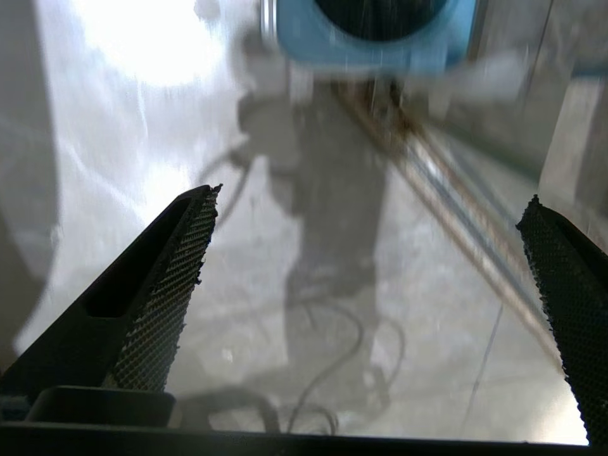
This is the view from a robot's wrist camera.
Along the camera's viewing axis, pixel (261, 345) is 46.5 centimetres out.
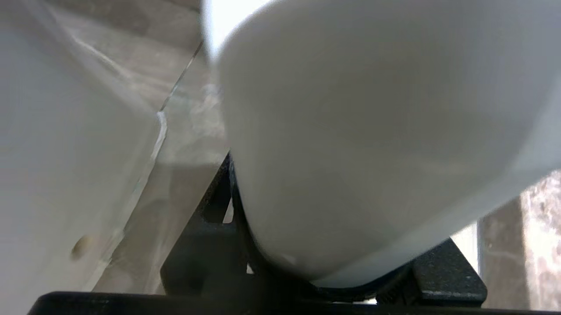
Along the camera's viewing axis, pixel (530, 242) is 22.5 centimetres out.
